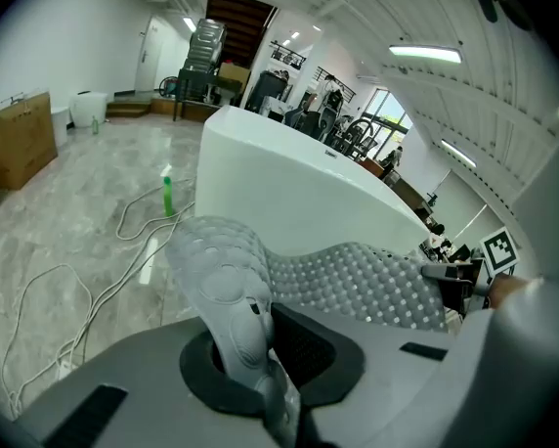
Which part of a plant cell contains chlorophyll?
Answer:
The chloroplast
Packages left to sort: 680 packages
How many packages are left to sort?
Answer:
There are 680 packages left to sort.
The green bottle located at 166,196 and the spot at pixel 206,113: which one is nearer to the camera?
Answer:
the green bottle located at 166,196
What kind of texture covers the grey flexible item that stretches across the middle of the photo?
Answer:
It is covered in rows of small raised bumps.
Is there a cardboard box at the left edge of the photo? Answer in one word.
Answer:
Yes
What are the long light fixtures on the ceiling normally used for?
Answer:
They are used to light up the room.
